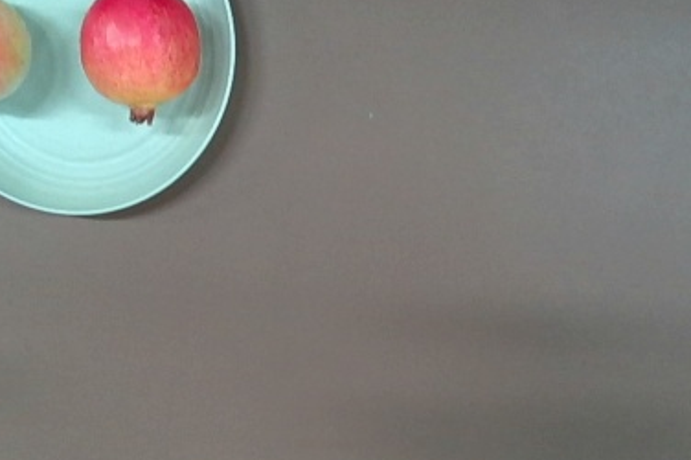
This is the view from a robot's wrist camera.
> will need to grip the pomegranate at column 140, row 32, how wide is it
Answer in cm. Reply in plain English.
Something like 7.6 centimeters.
